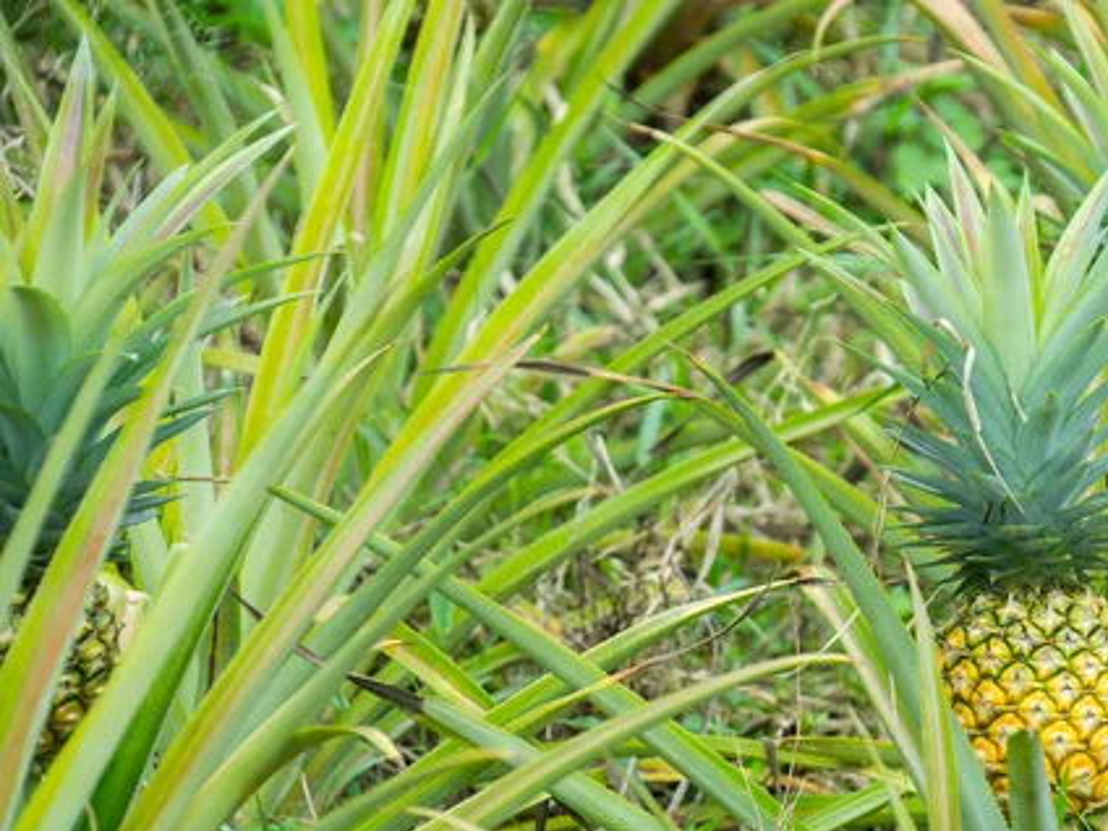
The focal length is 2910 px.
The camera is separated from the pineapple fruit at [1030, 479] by 157.9 centimetres.
